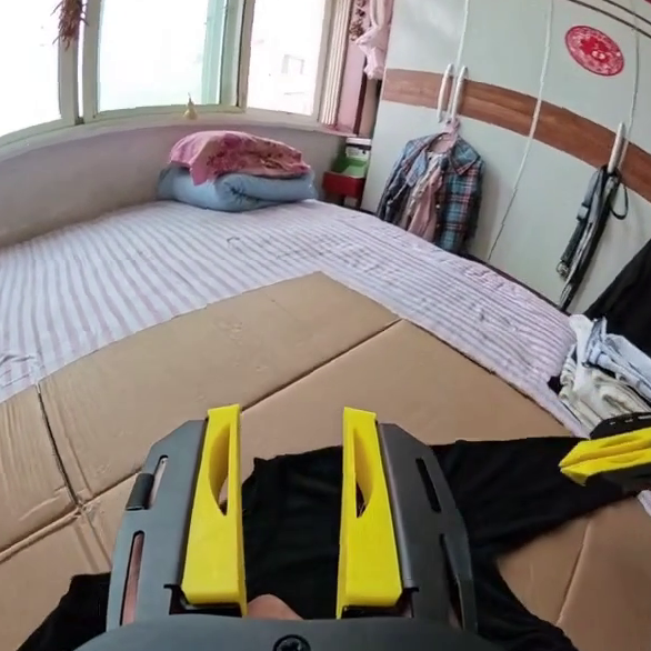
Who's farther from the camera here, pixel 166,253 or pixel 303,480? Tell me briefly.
Pixel 166,253 lies farther out.
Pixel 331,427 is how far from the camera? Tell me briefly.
About 52.4 cm.
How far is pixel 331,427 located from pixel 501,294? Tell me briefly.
Just about 116.1 cm.
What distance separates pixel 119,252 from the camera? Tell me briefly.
109.6 cm or so.
